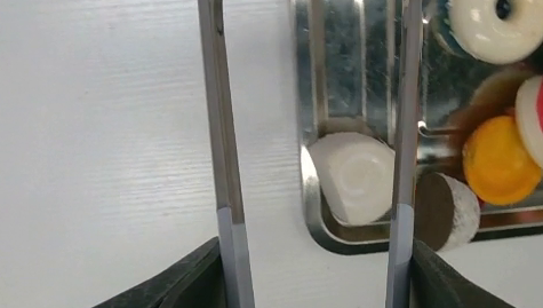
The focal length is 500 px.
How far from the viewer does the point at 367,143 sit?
1.025 ft

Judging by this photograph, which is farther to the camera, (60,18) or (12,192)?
(12,192)

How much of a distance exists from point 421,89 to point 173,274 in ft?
0.89

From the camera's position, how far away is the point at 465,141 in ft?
1.15

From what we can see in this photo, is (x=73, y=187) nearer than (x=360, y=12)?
No

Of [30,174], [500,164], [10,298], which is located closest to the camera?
[500,164]

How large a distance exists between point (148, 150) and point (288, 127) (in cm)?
9.6

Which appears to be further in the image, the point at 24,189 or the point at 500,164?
the point at 24,189

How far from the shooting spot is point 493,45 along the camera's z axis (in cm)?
30.7

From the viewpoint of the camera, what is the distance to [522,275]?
38.5 centimetres

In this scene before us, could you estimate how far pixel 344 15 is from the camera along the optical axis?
12.87 inches

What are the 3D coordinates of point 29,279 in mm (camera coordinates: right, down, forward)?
(-170, 90, 369)

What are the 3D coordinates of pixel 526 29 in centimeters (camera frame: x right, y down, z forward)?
(16.3, -8.0, 30.5)

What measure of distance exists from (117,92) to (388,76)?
179 millimetres

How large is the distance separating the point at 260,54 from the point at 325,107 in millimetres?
55

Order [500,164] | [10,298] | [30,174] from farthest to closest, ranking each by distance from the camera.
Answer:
1. [10,298]
2. [30,174]
3. [500,164]

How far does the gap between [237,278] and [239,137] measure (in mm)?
223

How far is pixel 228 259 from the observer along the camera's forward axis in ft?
0.43

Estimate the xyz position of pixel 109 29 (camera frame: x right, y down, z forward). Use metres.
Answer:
(-0.099, -0.076, 0.328)

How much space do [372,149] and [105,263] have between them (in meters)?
0.21

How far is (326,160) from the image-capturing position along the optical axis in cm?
31.1

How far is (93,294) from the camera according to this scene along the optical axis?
0.37m

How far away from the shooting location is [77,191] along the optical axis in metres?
0.35
